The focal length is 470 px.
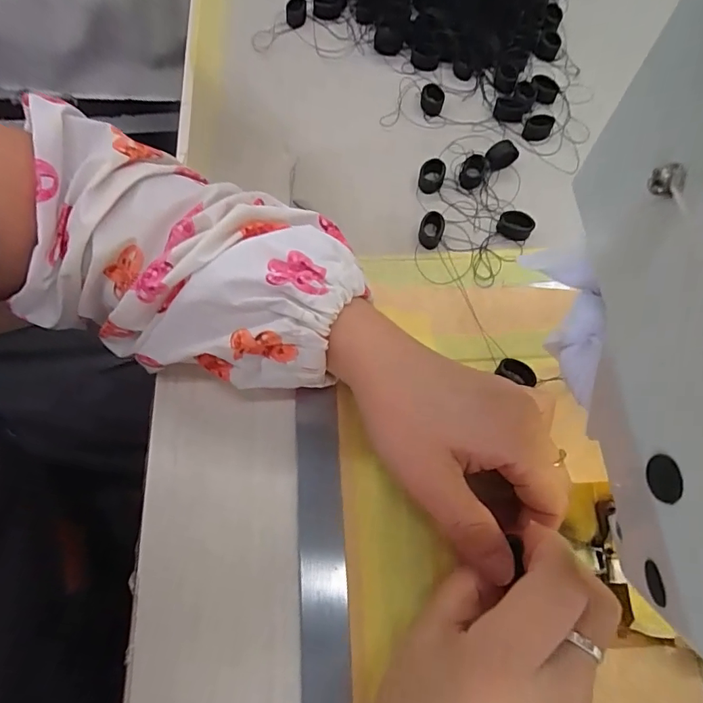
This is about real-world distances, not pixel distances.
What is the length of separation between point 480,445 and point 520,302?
0.398 ft

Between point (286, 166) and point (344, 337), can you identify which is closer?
point (344, 337)

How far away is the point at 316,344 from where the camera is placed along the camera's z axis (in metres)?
0.210

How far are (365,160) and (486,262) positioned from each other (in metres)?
0.107

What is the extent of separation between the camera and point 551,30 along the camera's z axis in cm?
37.9

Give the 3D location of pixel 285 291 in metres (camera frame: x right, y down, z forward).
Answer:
(-0.028, -0.025, 0.204)

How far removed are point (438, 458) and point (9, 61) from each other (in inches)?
28.41

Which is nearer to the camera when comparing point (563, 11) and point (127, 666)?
point (127, 666)

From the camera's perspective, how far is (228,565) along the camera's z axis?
0.226 meters

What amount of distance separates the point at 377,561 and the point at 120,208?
0.205m

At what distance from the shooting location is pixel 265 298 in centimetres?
20.5

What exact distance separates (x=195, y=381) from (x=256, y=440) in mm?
49

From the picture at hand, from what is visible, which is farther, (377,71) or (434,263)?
(377,71)

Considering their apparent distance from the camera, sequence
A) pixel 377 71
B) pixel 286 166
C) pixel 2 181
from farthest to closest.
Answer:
pixel 377 71, pixel 286 166, pixel 2 181

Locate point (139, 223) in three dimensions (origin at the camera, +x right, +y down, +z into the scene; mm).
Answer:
(-96, -57, 221)

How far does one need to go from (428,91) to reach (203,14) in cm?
17.7

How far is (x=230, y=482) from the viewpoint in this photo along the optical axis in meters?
0.241

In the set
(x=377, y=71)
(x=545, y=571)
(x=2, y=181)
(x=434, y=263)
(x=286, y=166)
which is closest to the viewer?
(x=545, y=571)

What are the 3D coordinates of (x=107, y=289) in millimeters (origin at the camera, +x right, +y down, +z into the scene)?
(-121, -30, 238)

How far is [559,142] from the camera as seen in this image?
335 mm

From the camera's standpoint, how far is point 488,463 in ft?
0.634

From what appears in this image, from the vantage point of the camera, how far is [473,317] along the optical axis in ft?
0.894

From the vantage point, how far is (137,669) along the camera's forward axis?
0.201m
